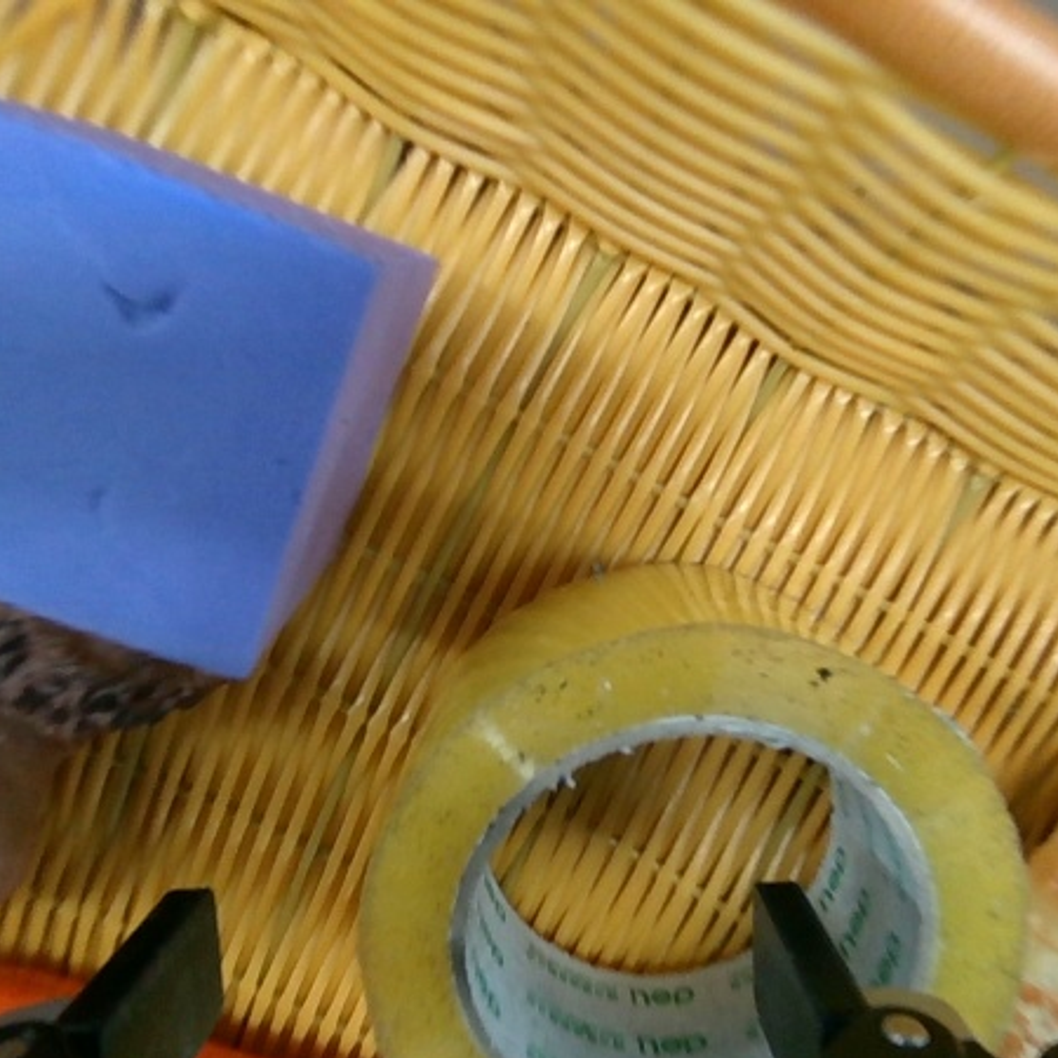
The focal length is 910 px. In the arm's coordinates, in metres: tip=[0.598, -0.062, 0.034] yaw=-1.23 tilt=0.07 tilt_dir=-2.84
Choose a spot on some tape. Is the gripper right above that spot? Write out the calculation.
Tape: pixel (504, 1033)
Spot straight below the gripper: (488, 899)
Offset right in the image ≈ 0.002 m
Offset up in the image ≈ -0.026 m
Image right, in the arm's axes = (cos(yaw), sin(yaw)) = (cos(-1.23), sin(-1.23)) = (0.334, -0.942)
Image up, in the arm's axes = (-sin(yaw), cos(yaw)) = (0.942, 0.334)
Move = offset right × image right + offset up × image up = 0.002 × (0.334, -0.942) + (-0.026) × (0.942, 0.334) = (-0.024, -0.011) m
Goal = tip + move = (0.598, -0.062) + (-0.024, -0.011) = (0.574, -0.073) m
Length of the move = √((-0.024)² + (-0.011)²) = 0.026 m
Lined up (within 0.02 m)? 0.026 ≥ 0.02, so no
